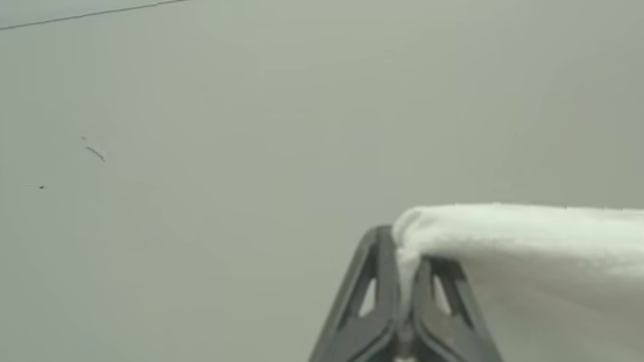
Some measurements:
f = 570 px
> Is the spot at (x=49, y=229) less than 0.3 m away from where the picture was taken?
No
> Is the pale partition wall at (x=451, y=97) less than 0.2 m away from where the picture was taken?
No
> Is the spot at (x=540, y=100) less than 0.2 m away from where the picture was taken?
No
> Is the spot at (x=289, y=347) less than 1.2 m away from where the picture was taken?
Yes
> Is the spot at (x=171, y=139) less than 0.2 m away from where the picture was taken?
No
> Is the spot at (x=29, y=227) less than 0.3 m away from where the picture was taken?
No
